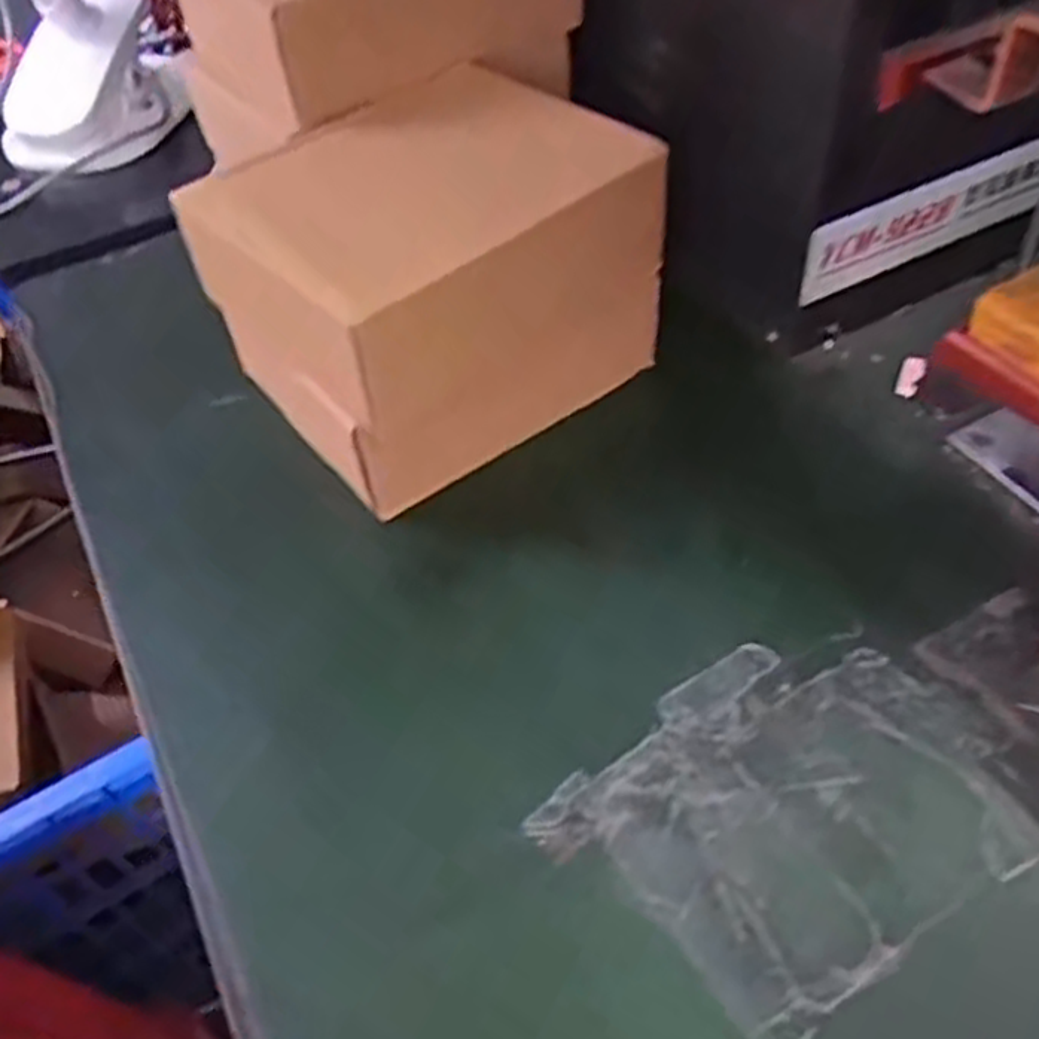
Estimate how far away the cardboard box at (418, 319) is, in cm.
43.7
